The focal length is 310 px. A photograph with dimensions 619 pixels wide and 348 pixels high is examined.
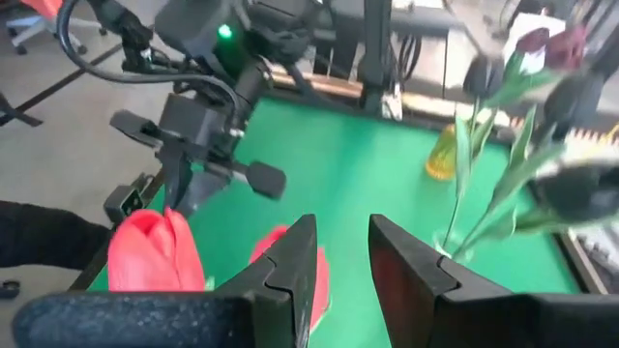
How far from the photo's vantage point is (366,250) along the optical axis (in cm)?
51.1

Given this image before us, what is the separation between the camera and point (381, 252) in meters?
0.088

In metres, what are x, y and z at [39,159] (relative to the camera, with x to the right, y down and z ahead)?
(-1.468, -0.089, 1.655)

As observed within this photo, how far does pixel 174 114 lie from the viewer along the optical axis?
0.297 metres

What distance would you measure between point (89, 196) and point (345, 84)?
1397mm

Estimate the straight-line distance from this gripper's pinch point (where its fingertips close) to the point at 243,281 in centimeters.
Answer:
5.4

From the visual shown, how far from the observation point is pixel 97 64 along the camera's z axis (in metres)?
2.437

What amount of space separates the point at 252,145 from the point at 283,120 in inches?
4.78

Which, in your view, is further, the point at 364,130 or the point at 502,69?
the point at 364,130

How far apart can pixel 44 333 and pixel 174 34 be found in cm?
28.7

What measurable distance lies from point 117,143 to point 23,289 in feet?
2.947

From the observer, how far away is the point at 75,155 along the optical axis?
1.709 meters

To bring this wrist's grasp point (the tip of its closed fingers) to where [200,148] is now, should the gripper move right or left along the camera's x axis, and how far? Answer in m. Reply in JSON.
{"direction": "left", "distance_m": 0.121}

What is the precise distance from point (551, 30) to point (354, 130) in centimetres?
41.0

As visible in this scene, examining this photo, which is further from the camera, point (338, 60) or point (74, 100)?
point (74, 100)

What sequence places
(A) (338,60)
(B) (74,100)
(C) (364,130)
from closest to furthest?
(C) (364,130) < (A) (338,60) < (B) (74,100)

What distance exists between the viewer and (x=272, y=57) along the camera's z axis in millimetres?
347

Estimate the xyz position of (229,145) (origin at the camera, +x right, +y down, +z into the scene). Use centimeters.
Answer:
(-8.5, -3.2, 31.7)

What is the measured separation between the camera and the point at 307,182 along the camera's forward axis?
23.90 inches

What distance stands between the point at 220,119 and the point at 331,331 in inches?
11.96

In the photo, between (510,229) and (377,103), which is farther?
(377,103)

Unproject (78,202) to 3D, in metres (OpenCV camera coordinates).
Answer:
(-1.129, 0.124, 1.490)

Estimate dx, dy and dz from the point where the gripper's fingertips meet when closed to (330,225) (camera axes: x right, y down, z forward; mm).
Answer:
(18, 66, 429)

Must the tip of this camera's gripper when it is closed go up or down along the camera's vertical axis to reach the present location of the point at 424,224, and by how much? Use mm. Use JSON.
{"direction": "down", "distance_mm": 69}

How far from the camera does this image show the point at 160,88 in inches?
90.46

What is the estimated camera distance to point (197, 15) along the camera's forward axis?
0.276 meters

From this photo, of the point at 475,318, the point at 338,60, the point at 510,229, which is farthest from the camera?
the point at 338,60
